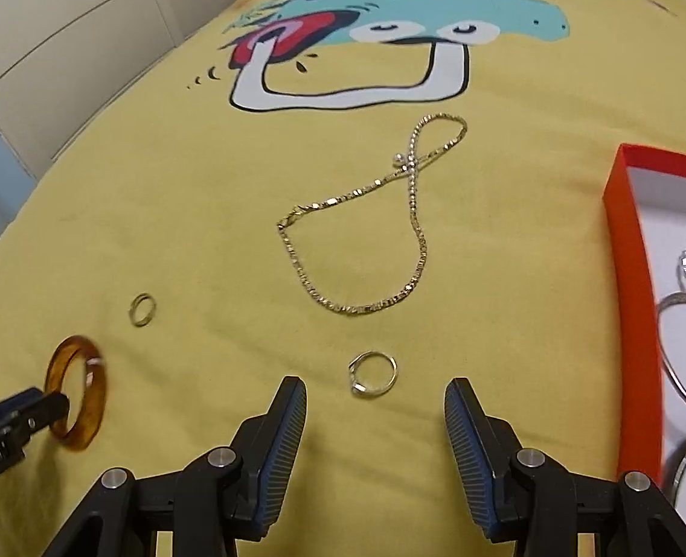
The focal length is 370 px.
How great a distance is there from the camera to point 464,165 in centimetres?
19.8

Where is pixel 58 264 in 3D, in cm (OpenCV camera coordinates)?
(-27.4, -1.6, 27.9)

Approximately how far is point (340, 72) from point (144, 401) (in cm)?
30.3

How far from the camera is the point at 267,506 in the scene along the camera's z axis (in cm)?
6.8

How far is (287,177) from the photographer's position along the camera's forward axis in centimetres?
23.2

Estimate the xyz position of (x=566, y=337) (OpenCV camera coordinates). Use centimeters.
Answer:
(9.3, 2.4, 13.3)

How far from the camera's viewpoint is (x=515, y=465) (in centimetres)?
6.9

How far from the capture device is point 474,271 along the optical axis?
161 millimetres

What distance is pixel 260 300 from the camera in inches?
7.28

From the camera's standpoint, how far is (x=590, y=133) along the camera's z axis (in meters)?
0.188

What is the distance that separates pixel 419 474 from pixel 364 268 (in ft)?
0.319

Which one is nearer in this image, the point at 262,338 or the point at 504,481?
the point at 504,481

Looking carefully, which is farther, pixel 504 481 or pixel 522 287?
pixel 522 287

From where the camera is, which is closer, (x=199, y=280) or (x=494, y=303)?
(x=494, y=303)

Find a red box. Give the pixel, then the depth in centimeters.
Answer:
[620,242], 13.5 centimeters

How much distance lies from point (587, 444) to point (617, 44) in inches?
17.12

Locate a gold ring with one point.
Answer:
(143,309)

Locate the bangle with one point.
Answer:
[99, 393]

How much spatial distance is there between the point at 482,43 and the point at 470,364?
307 mm

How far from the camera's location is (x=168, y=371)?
7.02 inches

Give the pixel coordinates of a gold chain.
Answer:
[360, 236]

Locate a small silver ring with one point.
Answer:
[374,375]
